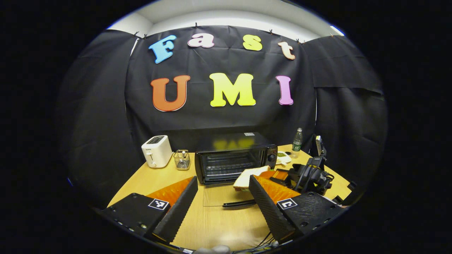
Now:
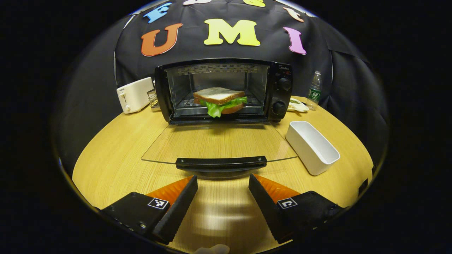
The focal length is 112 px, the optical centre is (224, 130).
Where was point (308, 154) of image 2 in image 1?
hidden
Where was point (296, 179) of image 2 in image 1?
hidden
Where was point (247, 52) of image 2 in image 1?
[245, 113]
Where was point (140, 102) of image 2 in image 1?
[164, 159]
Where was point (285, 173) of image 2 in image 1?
hidden
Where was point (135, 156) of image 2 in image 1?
hidden
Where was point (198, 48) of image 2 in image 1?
[206, 110]
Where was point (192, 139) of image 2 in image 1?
[221, 193]
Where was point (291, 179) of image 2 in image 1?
hidden
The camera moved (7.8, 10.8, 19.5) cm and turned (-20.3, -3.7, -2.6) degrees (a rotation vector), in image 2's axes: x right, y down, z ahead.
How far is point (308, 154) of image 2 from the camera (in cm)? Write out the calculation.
Same point in image 1: hidden, so can't triangulate
Estimated depth ≈ 15.7 cm
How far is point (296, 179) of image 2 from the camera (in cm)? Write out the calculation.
Same point in image 1: hidden, so can't triangulate
Estimated depth ≈ 15.1 cm
